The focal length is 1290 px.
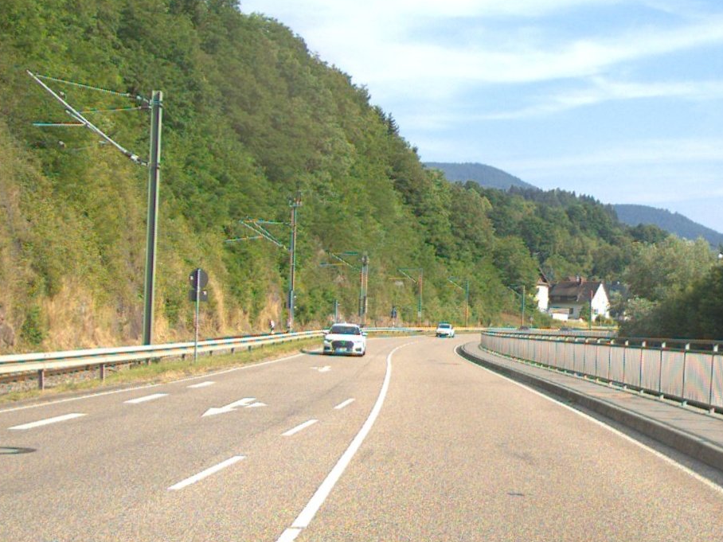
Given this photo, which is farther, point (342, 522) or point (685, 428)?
point (685, 428)

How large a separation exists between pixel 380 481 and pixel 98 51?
7234cm

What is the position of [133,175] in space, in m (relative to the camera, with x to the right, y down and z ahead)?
(-13.45, -5.36, 78.75)

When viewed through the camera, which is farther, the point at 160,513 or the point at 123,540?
the point at 160,513

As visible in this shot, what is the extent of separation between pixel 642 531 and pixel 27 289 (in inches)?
1683

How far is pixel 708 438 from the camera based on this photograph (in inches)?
596

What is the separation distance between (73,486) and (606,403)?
13751 mm

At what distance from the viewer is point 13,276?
47168 mm

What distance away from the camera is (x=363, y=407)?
21.6 metres

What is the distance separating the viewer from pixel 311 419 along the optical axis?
1882 centimetres

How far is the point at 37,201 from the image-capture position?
52918mm

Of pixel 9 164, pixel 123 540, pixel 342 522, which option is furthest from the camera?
pixel 9 164

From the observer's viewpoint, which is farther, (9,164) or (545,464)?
(9,164)

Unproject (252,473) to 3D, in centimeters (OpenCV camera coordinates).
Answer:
(-104, 186, 1243)

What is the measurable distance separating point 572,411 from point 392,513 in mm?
11981

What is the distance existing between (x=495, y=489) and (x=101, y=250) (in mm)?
53578

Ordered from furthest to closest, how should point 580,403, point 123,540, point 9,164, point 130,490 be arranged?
1. point 9,164
2. point 580,403
3. point 130,490
4. point 123,540

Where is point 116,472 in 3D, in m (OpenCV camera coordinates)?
(-2.32, 1.84, 12.50)

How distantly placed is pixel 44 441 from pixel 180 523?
20.9 ft

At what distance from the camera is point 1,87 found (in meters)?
53.9

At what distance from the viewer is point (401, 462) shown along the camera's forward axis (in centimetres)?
1340

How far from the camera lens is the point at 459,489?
11281 mm

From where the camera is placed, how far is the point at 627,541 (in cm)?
865
